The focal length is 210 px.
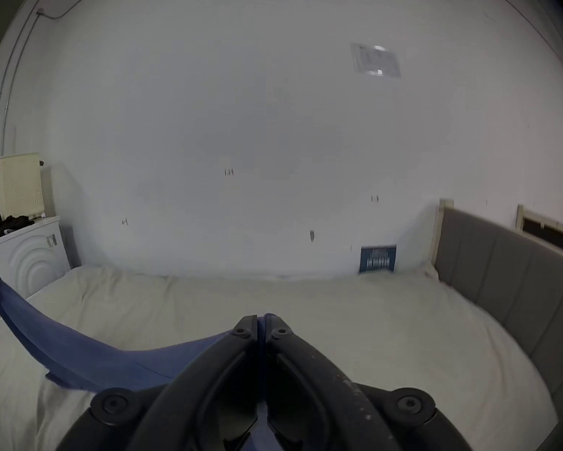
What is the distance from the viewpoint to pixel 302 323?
0.575 metres

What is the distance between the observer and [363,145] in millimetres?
773

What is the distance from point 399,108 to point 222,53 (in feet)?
2.663

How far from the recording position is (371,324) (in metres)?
0.538

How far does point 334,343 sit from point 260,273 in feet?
1.682

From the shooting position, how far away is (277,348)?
7.7cm

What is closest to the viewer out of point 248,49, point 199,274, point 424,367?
point 424,367

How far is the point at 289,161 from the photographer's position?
807 millimetres

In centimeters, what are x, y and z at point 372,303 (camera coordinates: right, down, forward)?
(31.6, 26.3, 63.9)

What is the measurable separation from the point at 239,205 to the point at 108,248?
90.1 cm

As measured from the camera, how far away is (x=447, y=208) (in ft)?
2.293

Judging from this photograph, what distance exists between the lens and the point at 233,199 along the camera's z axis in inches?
33.67

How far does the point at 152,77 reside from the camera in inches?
28.42

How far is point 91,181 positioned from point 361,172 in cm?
145.5

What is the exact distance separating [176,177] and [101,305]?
64.4 cm

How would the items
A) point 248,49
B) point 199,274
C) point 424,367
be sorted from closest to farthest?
point 424,367
point 248,49
point 199,274

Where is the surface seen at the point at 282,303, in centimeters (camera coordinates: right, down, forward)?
(0.7, 26.8, 68.6)

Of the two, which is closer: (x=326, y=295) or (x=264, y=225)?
(x=326, y=295)

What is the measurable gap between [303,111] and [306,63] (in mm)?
228

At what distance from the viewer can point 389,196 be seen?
0.817 m

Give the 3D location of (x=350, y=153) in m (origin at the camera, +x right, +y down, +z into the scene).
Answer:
(0.282, -0.290, 0.786)

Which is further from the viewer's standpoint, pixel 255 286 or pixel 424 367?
pixel 255 286
